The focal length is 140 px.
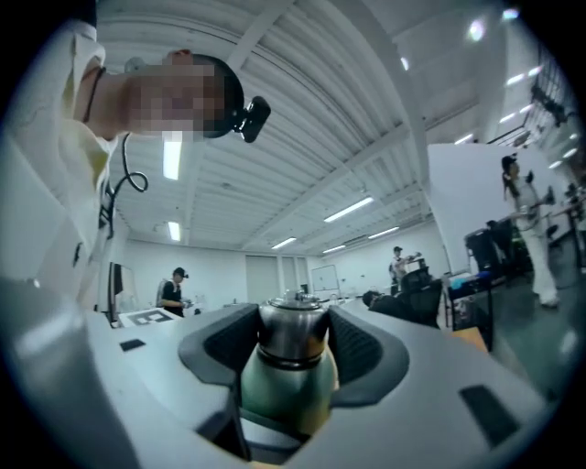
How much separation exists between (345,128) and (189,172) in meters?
2.259

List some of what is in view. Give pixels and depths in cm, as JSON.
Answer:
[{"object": "lid", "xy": [293, 332], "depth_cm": 7.8}]

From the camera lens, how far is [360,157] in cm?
175.6

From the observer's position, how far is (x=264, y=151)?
1.674 meters

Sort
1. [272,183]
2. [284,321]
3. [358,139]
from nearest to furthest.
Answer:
[284,321] → [358,139] → [272,183]

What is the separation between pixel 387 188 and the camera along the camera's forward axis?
2.565 meters

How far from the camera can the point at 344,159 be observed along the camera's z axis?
1.927m

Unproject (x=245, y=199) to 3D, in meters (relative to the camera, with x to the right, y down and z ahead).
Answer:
(-0.949, -0.678, 2.567)

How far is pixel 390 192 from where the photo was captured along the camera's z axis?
8.931ft

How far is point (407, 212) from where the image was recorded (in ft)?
10.995

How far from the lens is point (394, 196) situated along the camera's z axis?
8.980 feet

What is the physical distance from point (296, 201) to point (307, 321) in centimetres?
278.7

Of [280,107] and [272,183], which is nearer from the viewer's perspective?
[280,107]

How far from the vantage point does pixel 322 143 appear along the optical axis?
5.396ft

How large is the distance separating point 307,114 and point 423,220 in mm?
4423

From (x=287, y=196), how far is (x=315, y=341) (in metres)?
2.725

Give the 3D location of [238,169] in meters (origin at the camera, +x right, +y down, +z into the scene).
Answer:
(-0.841, -0.977, 1.883)

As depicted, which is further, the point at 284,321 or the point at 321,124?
the point at 321,124
